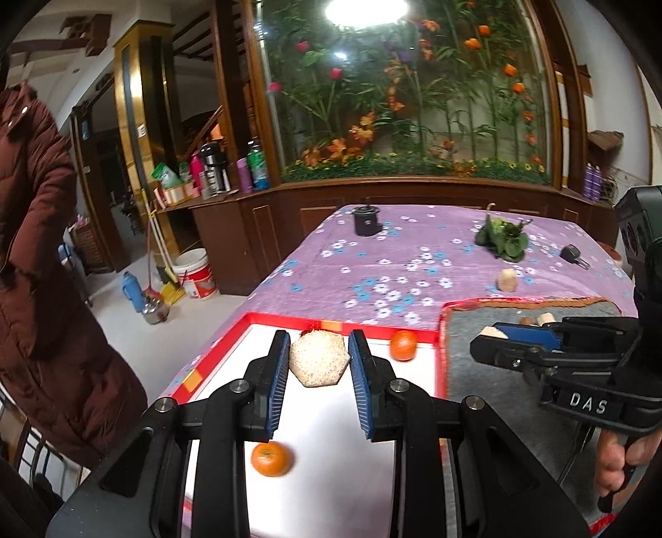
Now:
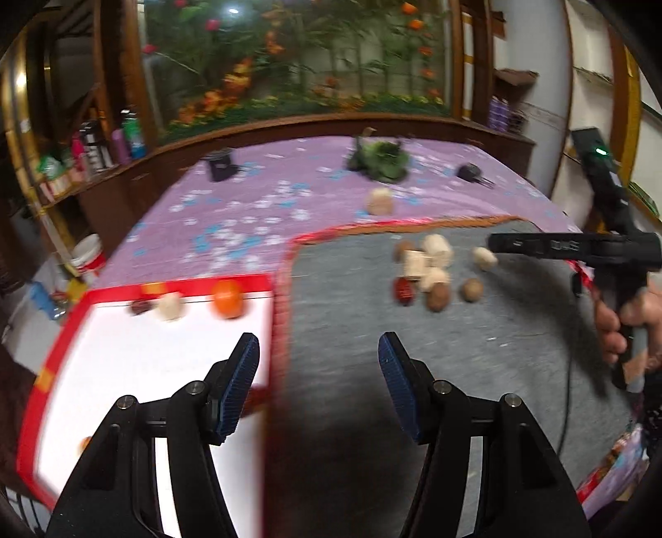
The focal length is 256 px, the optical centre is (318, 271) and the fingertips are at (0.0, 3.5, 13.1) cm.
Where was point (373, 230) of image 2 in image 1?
[504, 304]
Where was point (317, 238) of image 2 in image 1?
[464, 306]
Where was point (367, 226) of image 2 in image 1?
[500, 301]
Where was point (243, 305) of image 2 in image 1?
[414, 351]
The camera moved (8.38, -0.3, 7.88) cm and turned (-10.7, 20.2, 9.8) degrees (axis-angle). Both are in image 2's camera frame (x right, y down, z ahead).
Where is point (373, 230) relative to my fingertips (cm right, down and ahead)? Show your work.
Match in image 1: (504, 304)
Lens distortion: too large to triangulate
Depth ~ 29.3 cm
Right of the camera ~ 6.5 cm
Down from the camera ~ -4.8 cm
From the fingertips = (right, down, depth) - fingertips = (6.5, -4.8, 29.3) - (0.0, 3.5, 13.1) = (6.5, -8.3, 16.2) cm
Would the fingertips close on that exact spot? no
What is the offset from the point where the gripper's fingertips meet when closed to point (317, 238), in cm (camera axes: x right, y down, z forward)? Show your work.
Match in image 1: (464, 306)
Lens distortion: too large to triangulate
Depth ~ 29.1 cm
Right of the camera = (x - centre x) * depth / focal length = (317 - 318) * 29.1 / 256 = -0.1 cm
Down from the camera = (y - centre y) * depth / focal length = (238 - 271) * 29.1 / 256 = -3.8 cm
From the fingertips = (right, down, depth) - fingertips = (-0.1, -3.8, 29.1) - (0.0, 3.5, 13.1) = (-0.1, -7.3, 16.0) cm
Would the fingertips close on that exact spot? no
